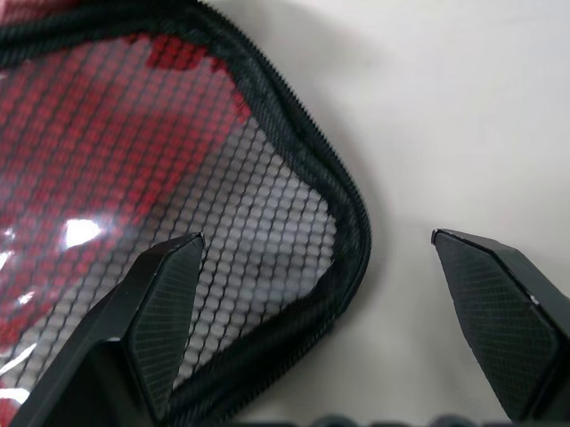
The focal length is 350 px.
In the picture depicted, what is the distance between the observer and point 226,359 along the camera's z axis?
0.325 ft

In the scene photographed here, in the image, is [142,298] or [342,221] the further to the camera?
[342,221]

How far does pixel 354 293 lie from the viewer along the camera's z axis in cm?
10.6

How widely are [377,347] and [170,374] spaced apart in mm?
58

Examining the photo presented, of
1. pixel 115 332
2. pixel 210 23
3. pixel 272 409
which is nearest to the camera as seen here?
pixel 115 332

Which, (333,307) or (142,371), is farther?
(333,307)

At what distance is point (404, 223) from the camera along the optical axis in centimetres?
11.8

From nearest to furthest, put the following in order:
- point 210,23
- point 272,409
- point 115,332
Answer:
point 115,332 < point 272,409 < point 210,23

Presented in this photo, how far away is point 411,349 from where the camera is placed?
9.9 cm

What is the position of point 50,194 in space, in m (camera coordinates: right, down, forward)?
(-0.072, -0.006, 0.109)

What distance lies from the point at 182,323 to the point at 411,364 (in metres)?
0.064

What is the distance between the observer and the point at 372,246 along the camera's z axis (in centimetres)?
11.5

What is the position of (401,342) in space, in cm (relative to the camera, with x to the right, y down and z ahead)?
(3.5, 3.7, 10.0)

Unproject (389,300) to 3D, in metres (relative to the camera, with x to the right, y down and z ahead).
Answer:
(0.033, 0.027, 0.107)

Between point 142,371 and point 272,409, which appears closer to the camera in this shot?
point 142,371

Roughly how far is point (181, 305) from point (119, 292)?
0.058 ft

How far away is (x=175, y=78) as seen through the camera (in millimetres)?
126

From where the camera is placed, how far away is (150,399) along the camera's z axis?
2.57 inches

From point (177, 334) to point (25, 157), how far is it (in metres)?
0.081

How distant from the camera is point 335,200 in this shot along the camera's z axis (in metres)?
0.119

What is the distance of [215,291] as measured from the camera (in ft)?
0.358

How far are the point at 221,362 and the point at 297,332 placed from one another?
2.3 cm

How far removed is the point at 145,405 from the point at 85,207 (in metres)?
0.069
